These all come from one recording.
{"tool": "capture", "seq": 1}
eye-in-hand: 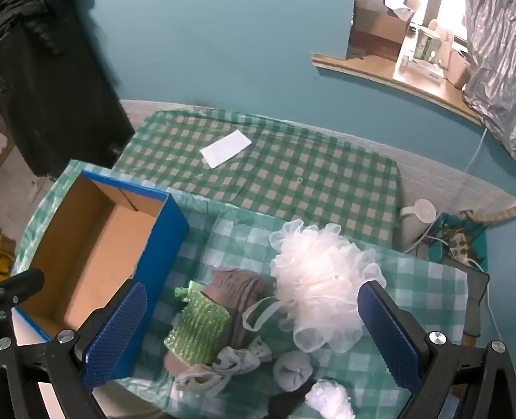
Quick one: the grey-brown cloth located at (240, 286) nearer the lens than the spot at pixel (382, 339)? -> No
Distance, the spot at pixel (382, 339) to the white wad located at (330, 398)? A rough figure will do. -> Somewhere around 283 millimeters.
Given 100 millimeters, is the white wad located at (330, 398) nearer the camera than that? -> No
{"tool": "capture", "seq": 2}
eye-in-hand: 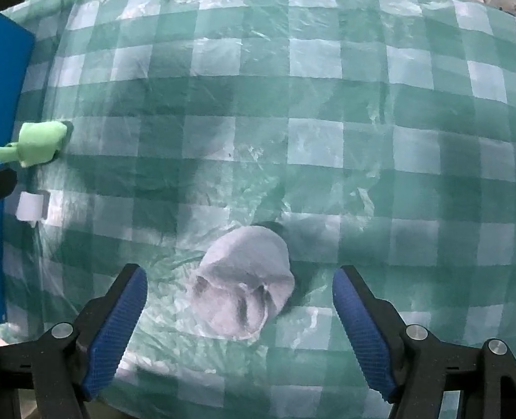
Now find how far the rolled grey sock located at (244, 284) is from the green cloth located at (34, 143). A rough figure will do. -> ~192 millimeters
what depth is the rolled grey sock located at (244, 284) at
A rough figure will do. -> Approximately 146 millimeters.
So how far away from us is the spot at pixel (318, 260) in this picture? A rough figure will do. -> I'd estimate 187 millimeters.
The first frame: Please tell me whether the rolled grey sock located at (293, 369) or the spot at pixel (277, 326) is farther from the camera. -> The spot at pixel (277, 326) is the farther one.
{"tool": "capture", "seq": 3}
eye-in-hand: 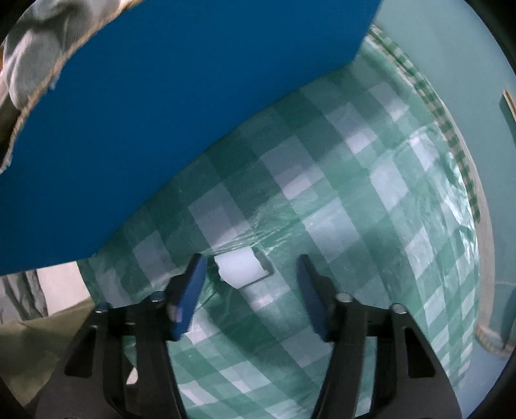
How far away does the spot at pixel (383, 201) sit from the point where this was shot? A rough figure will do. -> Its depth is about 127 millimeters.
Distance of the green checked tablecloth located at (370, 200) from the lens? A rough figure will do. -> It's about 128 millimeters away.
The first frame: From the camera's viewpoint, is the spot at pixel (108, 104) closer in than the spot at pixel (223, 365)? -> No
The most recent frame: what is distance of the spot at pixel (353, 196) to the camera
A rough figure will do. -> The camera is 129 millimeters from the spot at pixel (353, 196).
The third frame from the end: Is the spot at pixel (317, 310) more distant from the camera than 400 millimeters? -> No
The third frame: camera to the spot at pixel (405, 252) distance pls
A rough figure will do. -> Maybe 124 millimeters.
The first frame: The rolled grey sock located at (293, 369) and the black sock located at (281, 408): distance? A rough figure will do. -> Best guess: 70 millimeters.
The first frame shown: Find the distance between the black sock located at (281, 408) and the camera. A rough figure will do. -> Close to 283 millimeters.
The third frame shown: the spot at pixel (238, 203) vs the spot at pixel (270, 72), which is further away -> The spot at pixel (238, 203) lies farther out.
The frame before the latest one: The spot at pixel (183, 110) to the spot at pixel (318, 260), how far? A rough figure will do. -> Approximately 132 millimeters.
